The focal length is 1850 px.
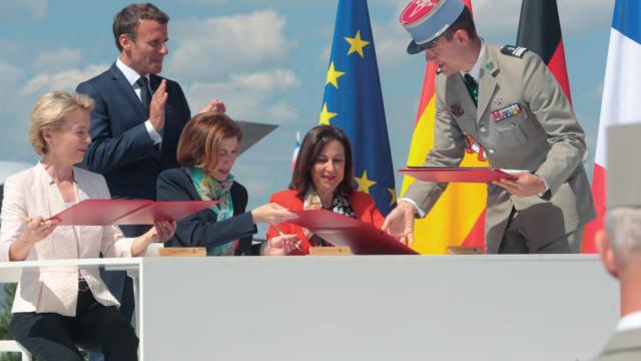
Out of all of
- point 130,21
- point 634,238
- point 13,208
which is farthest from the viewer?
point 130,21

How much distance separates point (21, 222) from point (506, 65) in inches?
79.2

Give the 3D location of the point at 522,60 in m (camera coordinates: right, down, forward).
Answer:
(0.80, -0.48, 7.38)

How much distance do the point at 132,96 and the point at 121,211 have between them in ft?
8.10

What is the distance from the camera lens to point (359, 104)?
14353 millimetres

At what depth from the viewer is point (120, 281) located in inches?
295

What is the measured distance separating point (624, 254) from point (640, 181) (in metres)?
0.10

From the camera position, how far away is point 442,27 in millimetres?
7263

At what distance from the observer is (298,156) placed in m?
7.89

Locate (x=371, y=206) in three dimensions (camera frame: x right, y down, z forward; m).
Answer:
(0.22, 0.11, 7.96)

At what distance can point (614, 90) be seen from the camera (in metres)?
14.2

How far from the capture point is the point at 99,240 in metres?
7.30

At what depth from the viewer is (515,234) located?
757cm

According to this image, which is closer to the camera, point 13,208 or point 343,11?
point 13,208

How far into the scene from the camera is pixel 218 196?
7629 mm

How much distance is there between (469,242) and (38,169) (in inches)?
275

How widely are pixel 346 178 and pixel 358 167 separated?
6.15m

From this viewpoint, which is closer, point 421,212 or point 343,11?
point 421,212

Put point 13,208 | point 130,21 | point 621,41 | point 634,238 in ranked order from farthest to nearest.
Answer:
point 621,41, point 130,21, point 13,208, point 634,238

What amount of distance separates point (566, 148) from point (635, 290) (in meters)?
5.03

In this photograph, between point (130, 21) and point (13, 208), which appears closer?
point (13, 208)

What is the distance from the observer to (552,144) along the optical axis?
23.7ft

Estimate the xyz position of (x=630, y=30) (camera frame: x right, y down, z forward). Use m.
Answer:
(2.42, -1.17, 14.43)
